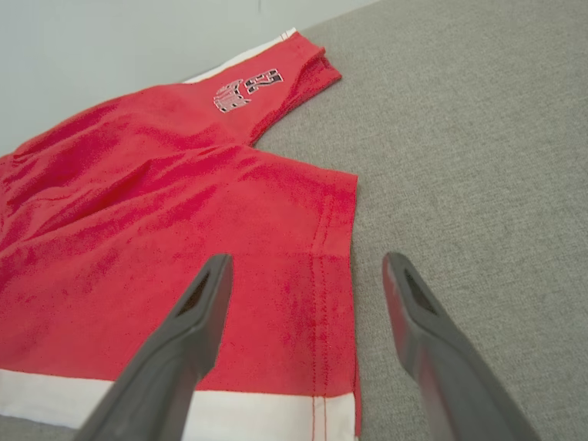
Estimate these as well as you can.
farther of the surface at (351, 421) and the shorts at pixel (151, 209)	shorts at pixel (151, 209)
